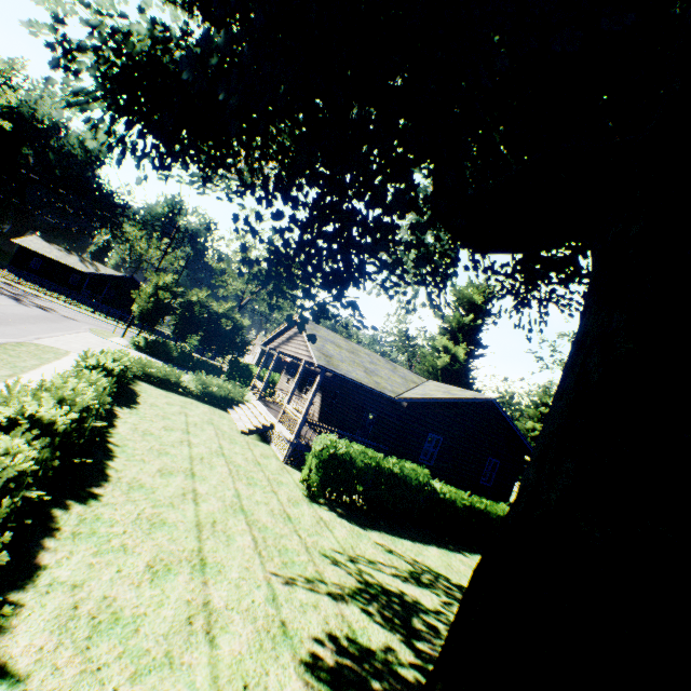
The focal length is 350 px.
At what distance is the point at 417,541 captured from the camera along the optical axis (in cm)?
1240

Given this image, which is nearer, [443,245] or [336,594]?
[336,594]

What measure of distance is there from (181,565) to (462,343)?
1297 inches

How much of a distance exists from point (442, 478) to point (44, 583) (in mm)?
17501

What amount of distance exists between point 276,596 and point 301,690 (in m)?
1.80

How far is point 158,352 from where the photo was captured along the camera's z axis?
101 feet

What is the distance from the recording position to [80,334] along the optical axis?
24922 mm

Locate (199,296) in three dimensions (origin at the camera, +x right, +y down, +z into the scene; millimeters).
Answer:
(-13471, -4523, 31812)

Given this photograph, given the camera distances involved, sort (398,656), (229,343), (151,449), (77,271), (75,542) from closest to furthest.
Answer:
1. (75,542)
2. (398,656)
3. (151,449)
4. (229,343)
5. (77,271)

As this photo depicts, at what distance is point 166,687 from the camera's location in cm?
409

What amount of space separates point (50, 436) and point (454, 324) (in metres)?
32.5

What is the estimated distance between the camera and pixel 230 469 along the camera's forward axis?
38.3 feet

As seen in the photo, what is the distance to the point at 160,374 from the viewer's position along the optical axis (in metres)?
19.1

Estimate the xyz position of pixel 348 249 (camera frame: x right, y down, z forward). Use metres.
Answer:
(0.04, -1.47, 5.31)

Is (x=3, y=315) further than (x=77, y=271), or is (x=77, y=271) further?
(x=77, y=271)

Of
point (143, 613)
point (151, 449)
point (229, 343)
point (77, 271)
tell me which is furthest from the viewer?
point (77, 271)

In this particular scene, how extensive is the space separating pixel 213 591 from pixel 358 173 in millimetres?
6836

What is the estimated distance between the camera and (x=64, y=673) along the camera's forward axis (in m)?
3.79

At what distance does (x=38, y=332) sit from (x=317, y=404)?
57.2 feet

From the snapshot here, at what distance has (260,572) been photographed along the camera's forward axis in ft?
22.7

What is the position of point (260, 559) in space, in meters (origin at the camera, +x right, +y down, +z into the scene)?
(-1.80, 4.56, 7.36)

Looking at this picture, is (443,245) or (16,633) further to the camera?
(443,245)

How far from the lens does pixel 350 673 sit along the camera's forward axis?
5.42 metres
